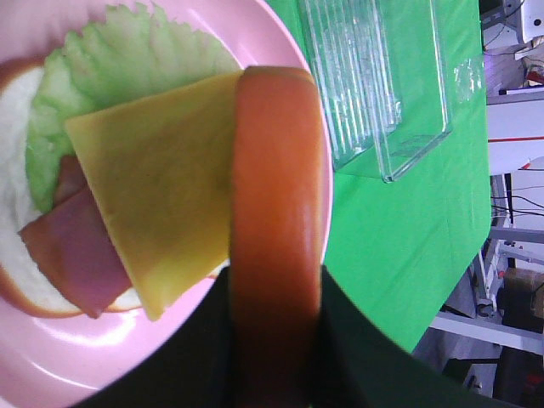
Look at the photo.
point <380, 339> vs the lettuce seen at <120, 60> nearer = point <380, 339>
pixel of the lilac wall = lilac wall not visible
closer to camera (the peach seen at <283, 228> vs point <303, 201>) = not in the image
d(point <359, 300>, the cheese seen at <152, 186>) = 271 millimeters
